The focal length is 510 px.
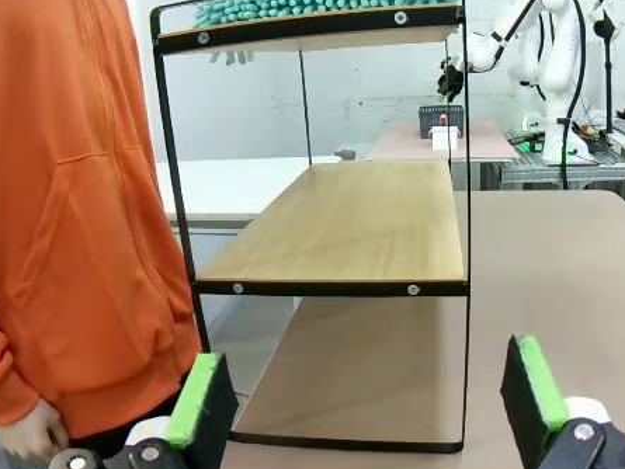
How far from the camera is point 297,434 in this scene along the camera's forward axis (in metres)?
0.430

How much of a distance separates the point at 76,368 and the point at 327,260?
351mm

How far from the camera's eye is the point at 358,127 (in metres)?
3.572

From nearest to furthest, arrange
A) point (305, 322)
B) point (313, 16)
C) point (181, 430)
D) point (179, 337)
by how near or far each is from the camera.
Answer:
point (181, 430) < point (313, 16) < point (305, 322) < point (179, 337)

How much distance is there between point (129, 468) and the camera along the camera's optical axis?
9.7 cm

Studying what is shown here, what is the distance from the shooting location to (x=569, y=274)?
0.656 metres

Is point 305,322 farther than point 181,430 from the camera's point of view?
Yes

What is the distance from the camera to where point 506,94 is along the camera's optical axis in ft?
10.569

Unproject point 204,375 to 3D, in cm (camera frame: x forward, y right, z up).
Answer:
(13.1, -2.9, -3.8)

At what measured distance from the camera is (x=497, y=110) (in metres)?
3.263

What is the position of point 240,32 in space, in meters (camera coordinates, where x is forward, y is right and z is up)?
(0.310, -0.048, 0.131)

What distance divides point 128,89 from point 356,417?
0.527 metres

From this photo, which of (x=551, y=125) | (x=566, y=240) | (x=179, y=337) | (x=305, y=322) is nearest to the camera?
(x=305, y=322)

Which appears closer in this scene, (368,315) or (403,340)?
(403,340)

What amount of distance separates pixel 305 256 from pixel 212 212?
2.407 ft

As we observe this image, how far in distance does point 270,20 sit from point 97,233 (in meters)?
0.362

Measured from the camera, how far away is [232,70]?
8.864ft

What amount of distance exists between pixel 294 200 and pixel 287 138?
10.448 feet

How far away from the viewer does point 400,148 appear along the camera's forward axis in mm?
2022

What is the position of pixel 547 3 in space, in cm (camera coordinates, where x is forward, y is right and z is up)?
(165.5, 89.0, 88.4)

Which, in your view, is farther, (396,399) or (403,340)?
(403,340)

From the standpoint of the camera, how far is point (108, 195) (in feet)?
1.877

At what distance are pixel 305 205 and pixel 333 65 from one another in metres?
3.155
